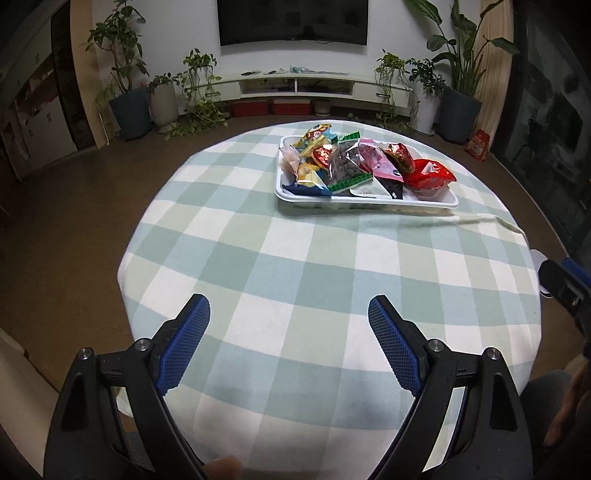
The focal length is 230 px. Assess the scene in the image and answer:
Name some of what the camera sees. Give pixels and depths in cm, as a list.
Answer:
- counter (295, 258): 25.5 cm

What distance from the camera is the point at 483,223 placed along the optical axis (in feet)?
0.946

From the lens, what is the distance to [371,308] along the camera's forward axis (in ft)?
0.372

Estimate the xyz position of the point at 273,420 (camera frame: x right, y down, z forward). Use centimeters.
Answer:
(-1.2, 15.0, 14.2)

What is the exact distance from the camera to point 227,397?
0.155 m

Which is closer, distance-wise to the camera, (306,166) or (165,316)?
(165,316)

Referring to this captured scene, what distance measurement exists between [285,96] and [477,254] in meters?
2.051

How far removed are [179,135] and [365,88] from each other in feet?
5.498

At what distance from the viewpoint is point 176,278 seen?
237 millimetres

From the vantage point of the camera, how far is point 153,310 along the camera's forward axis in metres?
0.209

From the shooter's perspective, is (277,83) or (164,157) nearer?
(164,157)

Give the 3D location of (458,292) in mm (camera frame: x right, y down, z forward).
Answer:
(203, 66, 213)

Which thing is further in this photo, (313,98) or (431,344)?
(313,98)

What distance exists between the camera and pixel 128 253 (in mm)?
262

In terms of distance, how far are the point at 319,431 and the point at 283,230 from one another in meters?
0.225

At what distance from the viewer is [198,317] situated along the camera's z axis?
97 mm

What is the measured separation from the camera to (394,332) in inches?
3.28

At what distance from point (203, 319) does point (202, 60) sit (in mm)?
2185
